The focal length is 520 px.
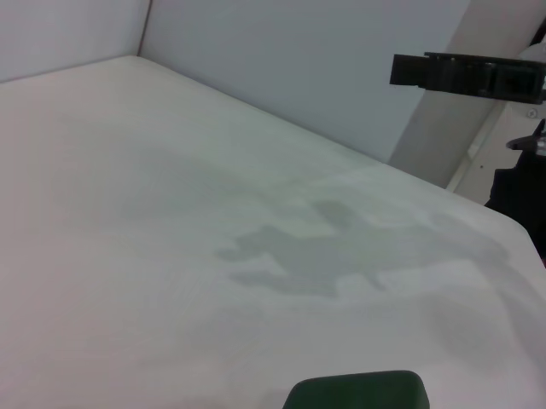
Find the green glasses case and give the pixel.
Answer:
[354, 393]

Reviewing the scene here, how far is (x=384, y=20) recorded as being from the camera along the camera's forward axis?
657 mm

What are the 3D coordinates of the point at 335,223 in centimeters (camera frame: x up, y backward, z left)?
(-1.7, -50.8, -6.7)

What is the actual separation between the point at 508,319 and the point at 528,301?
62 millimetres

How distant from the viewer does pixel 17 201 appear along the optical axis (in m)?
0.357

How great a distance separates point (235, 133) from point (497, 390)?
0.391m

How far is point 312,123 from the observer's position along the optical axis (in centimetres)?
73.3

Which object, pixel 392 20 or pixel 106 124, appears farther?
pixel 392 20

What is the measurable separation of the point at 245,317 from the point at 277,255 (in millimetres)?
90

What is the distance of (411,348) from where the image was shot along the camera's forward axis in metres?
0.374

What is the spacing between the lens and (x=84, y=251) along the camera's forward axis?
1.102ft

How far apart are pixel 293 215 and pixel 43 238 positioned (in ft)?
0.753

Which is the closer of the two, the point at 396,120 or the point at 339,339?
the point at 339,339

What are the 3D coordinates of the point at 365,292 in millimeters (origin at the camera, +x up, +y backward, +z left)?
(-69, -417, -79)

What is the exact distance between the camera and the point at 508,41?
58.74 inches

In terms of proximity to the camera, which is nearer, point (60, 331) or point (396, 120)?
point (60, 331)

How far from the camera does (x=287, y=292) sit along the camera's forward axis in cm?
37.8

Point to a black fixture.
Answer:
[465,72]

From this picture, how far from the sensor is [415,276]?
47.2cm
